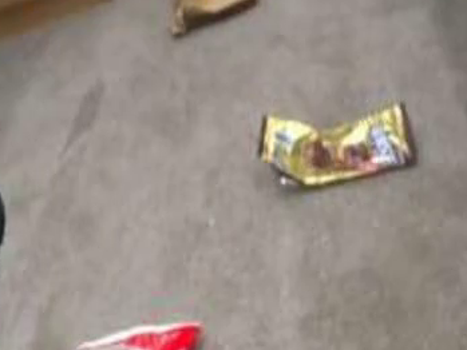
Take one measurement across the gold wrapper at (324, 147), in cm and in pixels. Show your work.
True size ≈ 19.7 cm
Opposite edges: (260, 154), (413, 139)
Apparent size = sqrt((413 - 260)^2 + (154 - 139)^2) = 154 px
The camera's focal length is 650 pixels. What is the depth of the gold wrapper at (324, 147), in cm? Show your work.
Depth = focal length * true size / apparent size = 650 * 19.7 / 154 = 83.1 cm
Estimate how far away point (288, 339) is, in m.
0.70
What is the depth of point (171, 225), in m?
0.91
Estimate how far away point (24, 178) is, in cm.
112.2
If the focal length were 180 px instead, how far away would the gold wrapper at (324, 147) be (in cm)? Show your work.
Depth = focal length * true size / apparent size = 180 * 19.7 / 154 = 23.0 cm
